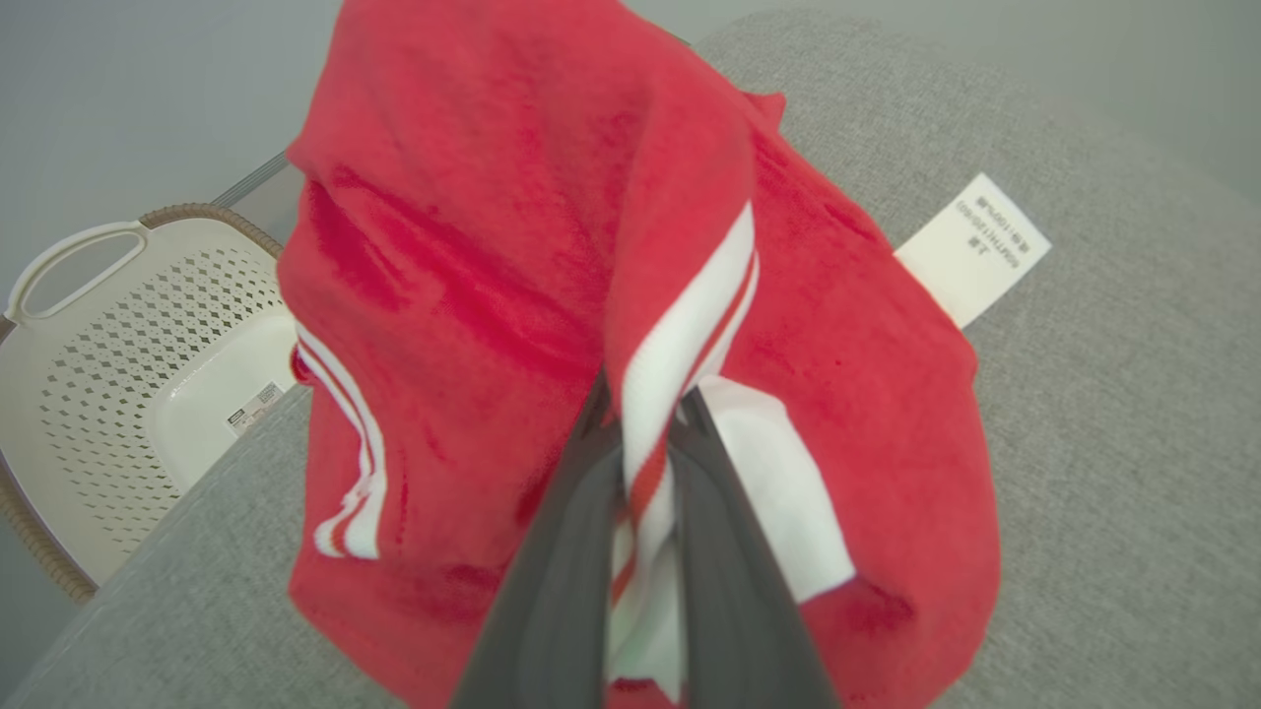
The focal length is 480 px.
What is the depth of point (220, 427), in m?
0.480
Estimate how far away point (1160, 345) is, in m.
0.144
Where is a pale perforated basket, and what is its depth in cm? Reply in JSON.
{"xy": [108, 326], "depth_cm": 41.6}
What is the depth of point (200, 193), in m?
0.447
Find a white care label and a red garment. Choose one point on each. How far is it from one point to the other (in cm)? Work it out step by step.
White care label: pixel (970, 247), depth ≈ 11.3 cm
Red garment: pixel (473, 245), depth ≈ 12.9 cm
Gap across the image ≈ 12.3 cm
Depth gap = 12.9 - 11.3 = 1.6 cm
Total distance = √(gap across the image² + depth gap²) = √(12.3² + 1.6²) = 12.4 cm
